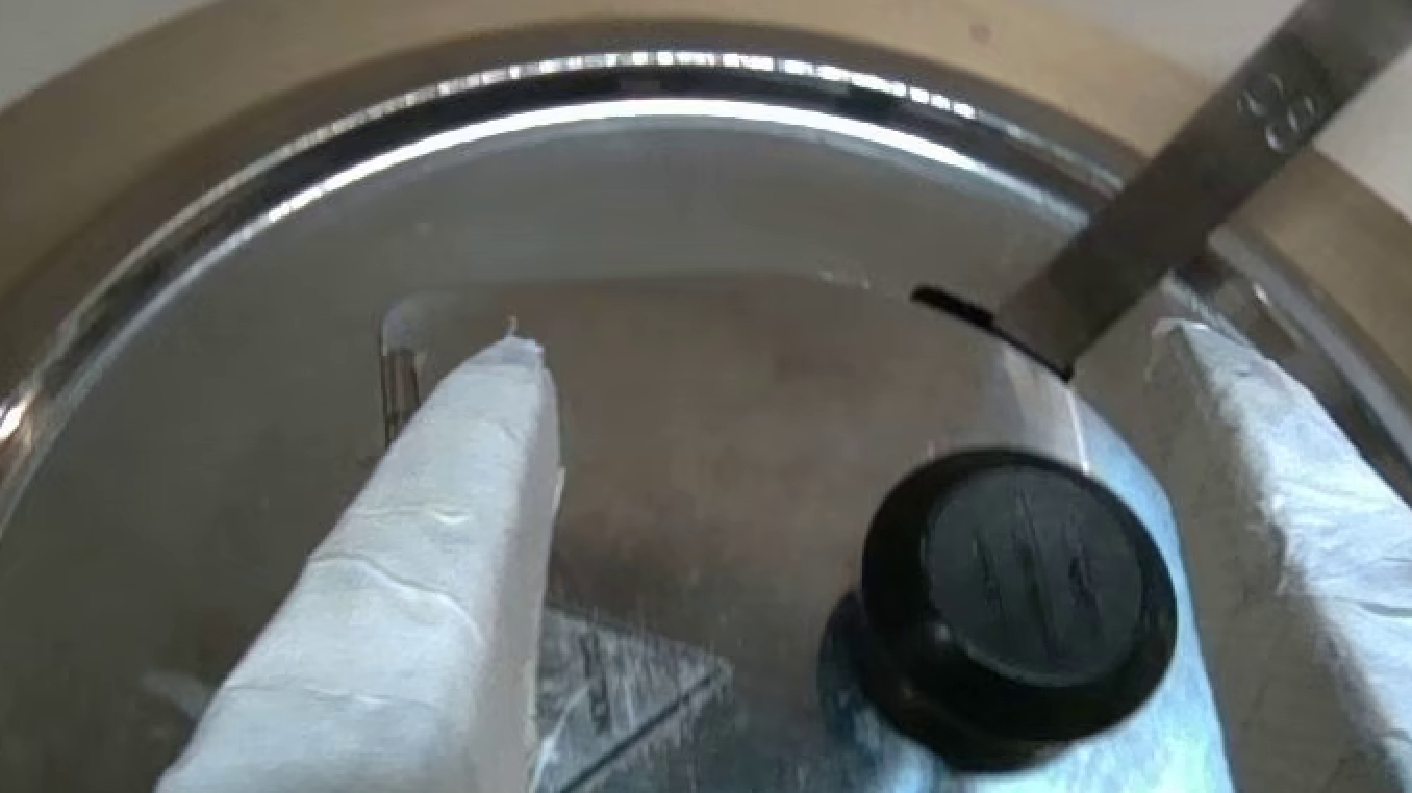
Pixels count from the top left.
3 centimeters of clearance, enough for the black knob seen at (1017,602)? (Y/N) N.
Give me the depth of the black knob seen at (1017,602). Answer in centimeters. ~17.7 centimeters.
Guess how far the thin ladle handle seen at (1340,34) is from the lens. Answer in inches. ~7.3 inches.
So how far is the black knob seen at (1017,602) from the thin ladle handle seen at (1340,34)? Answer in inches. ~3.6 inches.
